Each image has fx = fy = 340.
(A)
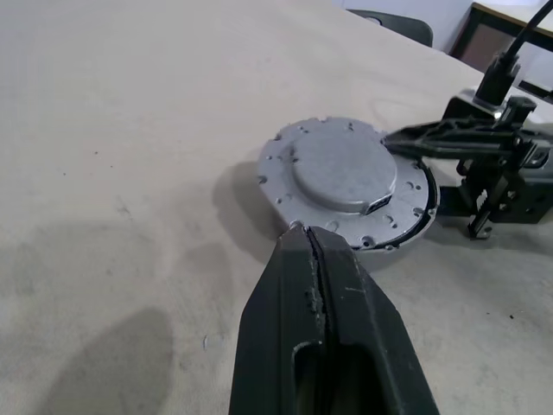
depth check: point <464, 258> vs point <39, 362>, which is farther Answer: Point <464, 258>.
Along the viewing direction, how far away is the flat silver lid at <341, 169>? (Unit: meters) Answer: 0.178 m.
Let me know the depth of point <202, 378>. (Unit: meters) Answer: 0.135 m.
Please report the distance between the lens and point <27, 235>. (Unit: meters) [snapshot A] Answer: 0.164 m.
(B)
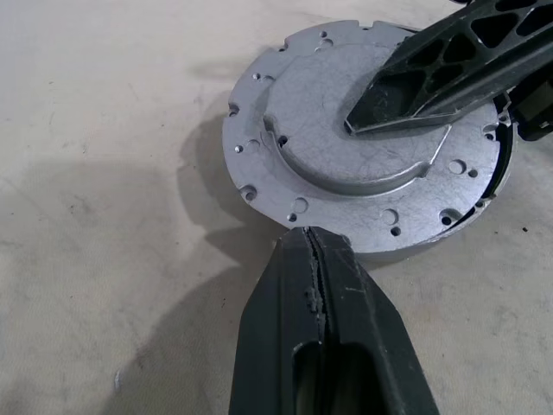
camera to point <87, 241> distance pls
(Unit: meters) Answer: 0.130 m.
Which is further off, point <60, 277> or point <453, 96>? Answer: Point <60, 277>.
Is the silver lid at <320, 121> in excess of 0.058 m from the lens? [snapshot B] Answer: Yep.
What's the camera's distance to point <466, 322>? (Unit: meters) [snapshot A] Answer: 0.185 m.
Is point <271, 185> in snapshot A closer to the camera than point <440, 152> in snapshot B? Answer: Nope.
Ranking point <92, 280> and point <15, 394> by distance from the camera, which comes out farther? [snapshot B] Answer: Point <92, 280>.
